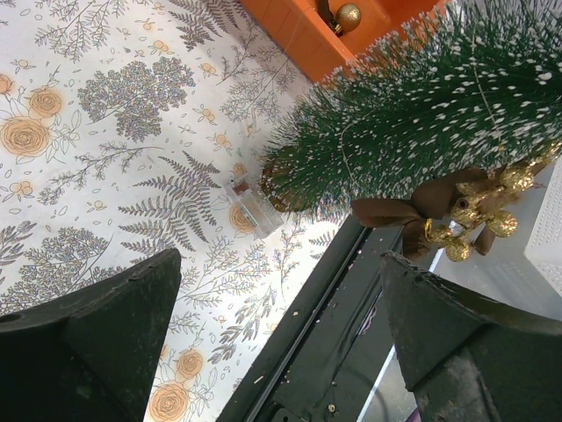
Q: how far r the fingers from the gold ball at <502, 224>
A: The fingertips are 12 centimetres from the gold ball at <502, 224>.
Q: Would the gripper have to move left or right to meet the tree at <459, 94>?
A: Looks like right.
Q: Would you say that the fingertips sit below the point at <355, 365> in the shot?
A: No.
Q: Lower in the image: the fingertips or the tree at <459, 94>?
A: The fingertips are lower in the image.
